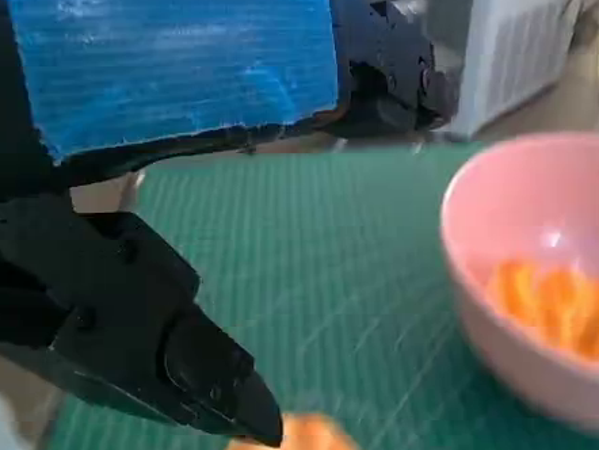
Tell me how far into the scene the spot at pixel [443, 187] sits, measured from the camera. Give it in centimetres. 44.6 centimetres.
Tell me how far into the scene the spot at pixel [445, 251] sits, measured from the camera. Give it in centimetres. 25.4 centimetres.
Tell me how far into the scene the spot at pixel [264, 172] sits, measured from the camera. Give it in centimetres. 47.6 centimetres.
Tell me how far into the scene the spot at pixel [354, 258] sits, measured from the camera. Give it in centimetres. 38.8 centimetres.
